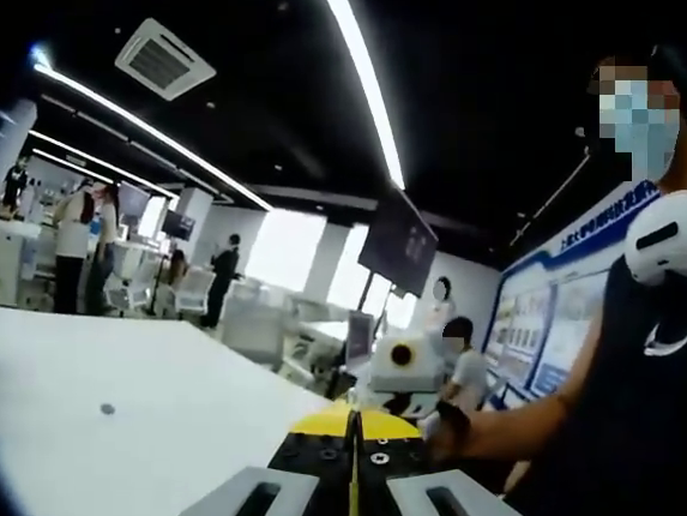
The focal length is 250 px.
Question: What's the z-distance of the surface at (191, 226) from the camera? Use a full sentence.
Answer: The surface at (191, 226) sits 327 centimeters from the camera.

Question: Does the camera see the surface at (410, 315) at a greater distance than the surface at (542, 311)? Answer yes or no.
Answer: yes

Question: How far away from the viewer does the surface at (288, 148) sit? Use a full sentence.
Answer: In camera coordinates, the surface at (288, 148) has a depth of 335 centimeters.

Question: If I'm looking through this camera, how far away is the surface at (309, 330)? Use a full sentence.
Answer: The depth at the surface at (309, 330) is 232 centimeters.

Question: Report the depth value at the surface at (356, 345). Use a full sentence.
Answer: The camera is separated from the surface at (356, 345) by 104 centimeters.

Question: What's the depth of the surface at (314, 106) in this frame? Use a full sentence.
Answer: The z-distance from the camera to the surface at (314, 106) is 235 centimeters.

